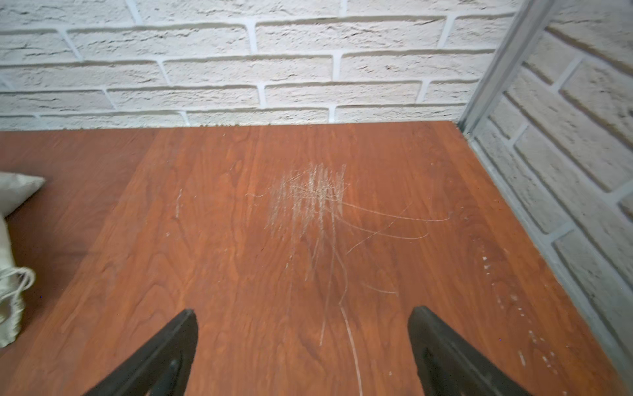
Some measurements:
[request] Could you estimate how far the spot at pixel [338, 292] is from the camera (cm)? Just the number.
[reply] 25.8
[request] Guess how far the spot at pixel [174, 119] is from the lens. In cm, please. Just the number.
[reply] 46.7
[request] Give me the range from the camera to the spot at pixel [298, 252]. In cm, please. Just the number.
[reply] 28.9
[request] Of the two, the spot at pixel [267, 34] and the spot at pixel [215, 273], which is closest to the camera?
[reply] spot at pixel [215, 273]
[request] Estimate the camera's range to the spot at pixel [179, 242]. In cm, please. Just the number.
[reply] 30.4
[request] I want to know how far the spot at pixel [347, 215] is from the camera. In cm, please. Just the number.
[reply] 32.2
